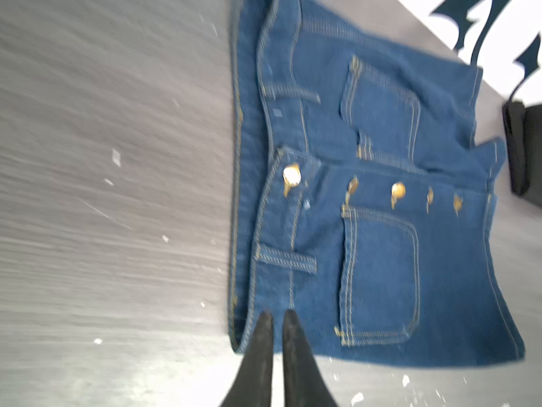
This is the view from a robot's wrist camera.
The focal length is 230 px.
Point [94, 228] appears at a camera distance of six inches.
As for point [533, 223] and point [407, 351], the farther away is point [533, 223].
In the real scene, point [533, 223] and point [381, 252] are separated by nineteen inches, point to point.
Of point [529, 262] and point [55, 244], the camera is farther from point [529, 262].
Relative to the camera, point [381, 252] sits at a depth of eleven inches.
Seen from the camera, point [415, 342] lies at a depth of eleven inches.
